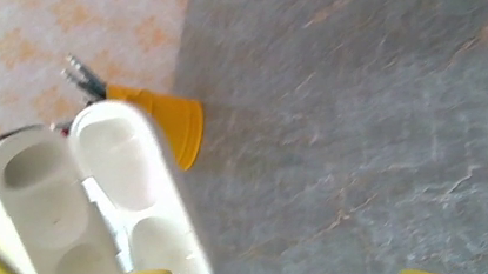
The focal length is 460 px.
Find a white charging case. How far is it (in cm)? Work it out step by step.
Pixel: (84, 209)
Opposite edges: (4, 261), (183, 195)
Apparent size = √((183 - 4)² + (261 - 195)²) = 191 px
Physical size ≈ 4.6 cm
Depth = focal length · physical size / apparent size = 460 · 4.6 / 191 = 11.1 cm
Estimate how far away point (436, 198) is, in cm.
24.6
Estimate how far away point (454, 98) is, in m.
0.248
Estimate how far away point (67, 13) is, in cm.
69.3
